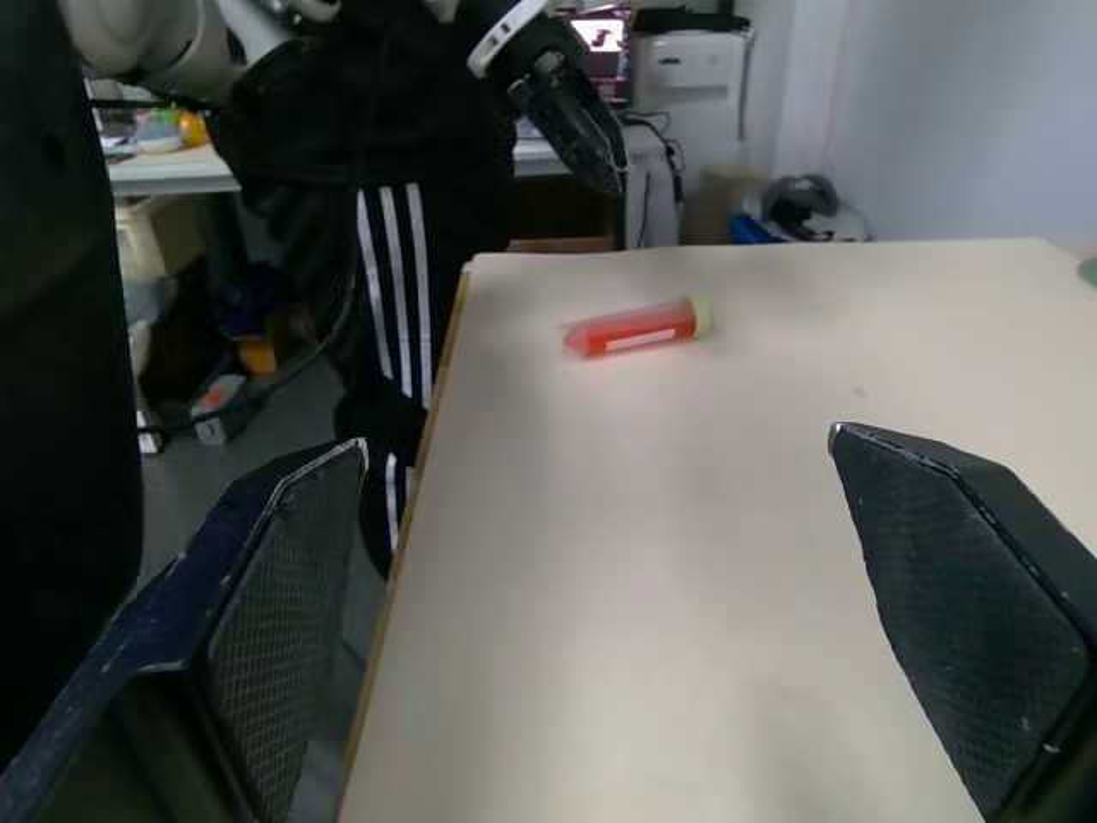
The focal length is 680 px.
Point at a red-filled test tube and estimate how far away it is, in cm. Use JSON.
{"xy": [683, 318], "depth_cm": 51.8}
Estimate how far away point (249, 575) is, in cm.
6.4
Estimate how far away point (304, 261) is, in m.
0.830
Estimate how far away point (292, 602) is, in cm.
7.2
